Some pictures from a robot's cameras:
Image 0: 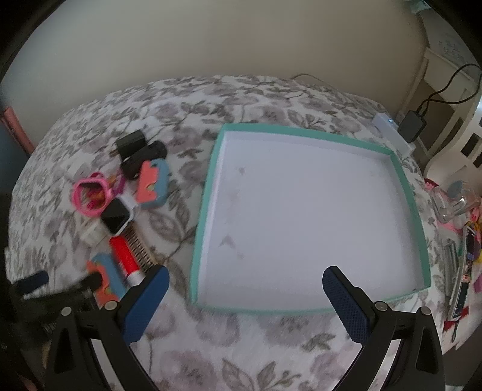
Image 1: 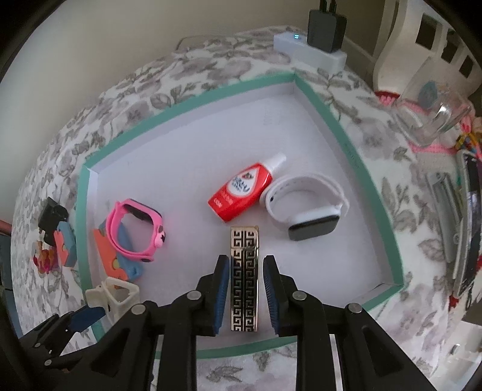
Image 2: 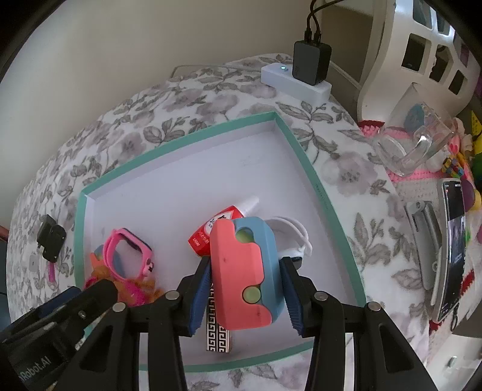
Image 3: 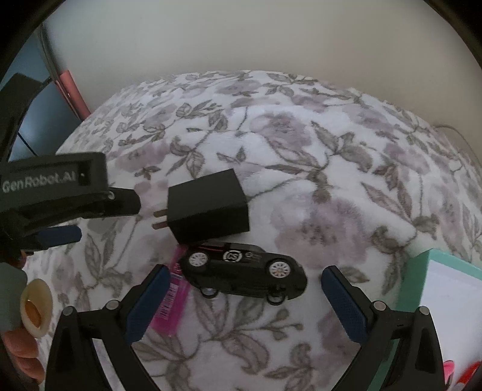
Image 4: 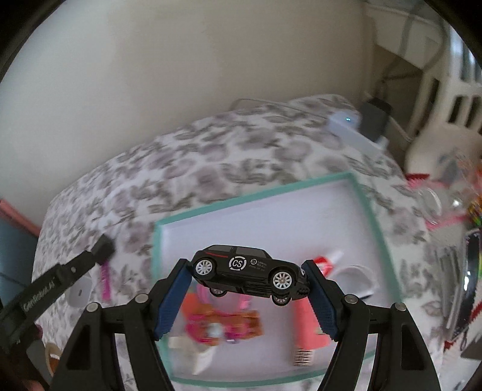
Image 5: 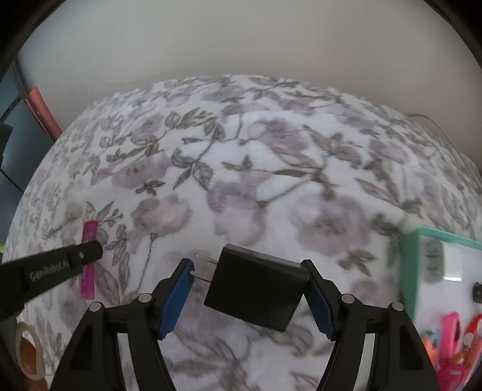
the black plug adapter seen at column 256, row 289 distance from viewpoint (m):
0.093
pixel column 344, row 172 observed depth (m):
0.166
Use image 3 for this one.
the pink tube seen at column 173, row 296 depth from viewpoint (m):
0.106
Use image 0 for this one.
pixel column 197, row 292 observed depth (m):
0.151
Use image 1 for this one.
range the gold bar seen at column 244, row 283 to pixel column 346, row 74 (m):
0.296
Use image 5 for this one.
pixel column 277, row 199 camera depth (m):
0.156
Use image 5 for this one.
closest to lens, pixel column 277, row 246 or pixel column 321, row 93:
pixel column 277, row 246
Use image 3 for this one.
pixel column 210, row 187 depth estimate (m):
0.118
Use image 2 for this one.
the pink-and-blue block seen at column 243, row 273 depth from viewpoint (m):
0.100
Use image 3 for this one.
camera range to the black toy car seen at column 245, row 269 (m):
0.094
